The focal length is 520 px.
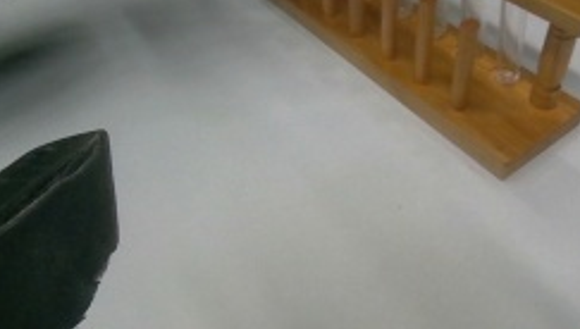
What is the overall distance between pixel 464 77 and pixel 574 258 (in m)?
0.102

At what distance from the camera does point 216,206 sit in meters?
0.280

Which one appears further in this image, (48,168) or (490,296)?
(490,296)

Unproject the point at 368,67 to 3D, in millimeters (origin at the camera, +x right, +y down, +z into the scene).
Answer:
(50, -62, 325)

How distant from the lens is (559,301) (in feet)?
0.739

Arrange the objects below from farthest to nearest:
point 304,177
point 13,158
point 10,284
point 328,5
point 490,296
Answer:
point 328,5 > point 13,158 > point 304,177 > point 490,296 > point 10,284

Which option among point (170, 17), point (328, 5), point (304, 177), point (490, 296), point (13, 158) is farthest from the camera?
point (170, 17)

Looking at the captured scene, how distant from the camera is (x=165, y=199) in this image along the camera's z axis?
287 mm

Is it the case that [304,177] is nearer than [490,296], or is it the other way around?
[490,296]

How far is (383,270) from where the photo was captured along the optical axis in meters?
0.244

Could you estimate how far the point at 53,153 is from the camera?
0.262ft

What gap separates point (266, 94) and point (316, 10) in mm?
77

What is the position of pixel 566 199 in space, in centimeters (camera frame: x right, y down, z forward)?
(14.0, 1.7, 25.7)

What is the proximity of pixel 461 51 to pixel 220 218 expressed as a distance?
150mm

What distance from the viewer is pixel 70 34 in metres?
0.400

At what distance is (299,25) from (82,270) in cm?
32.4

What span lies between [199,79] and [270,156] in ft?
0.291

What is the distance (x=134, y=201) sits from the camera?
287 mm

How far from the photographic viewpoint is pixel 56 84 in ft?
1.189

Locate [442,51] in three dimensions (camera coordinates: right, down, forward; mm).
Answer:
(97, -72, 320)

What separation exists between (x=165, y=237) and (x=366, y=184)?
10.7 cm

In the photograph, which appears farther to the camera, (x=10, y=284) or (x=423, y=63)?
(x=423, y=63)

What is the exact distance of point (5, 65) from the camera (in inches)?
15.05
